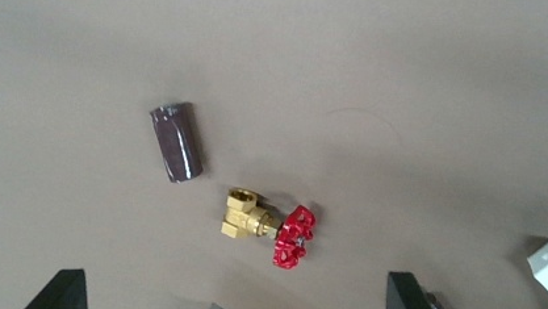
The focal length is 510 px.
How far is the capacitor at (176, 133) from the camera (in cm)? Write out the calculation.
Actual span ≈ 6.3 cm
Endpoints: (169, 104), (187, 179)
Apparent span = √((187 − 169)² + (179 − 104)²) = 77 px
Depth = focal length × actual span / apparent span = 510 × 6.3 / 77 = 41.7 cm
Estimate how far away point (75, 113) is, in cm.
45.1
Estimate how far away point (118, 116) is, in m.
0.443
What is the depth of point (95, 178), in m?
0.460
